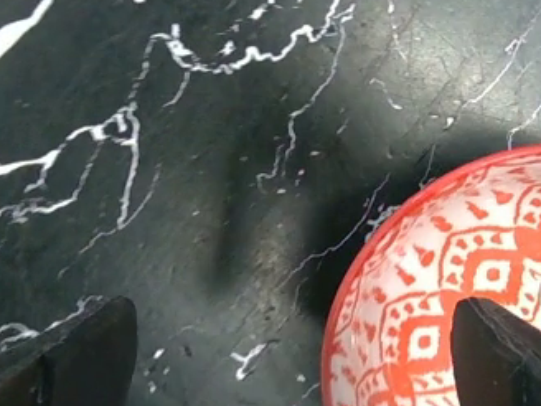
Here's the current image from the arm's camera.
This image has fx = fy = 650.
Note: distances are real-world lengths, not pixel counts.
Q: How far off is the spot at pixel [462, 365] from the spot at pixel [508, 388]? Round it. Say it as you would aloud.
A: Three centimetres
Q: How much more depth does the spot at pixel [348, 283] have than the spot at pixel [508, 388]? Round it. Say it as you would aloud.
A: Five centimetres
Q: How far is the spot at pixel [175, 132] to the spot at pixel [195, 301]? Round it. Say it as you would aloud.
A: Six centimetres
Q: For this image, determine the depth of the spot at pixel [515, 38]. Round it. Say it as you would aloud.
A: Twenty centimetres
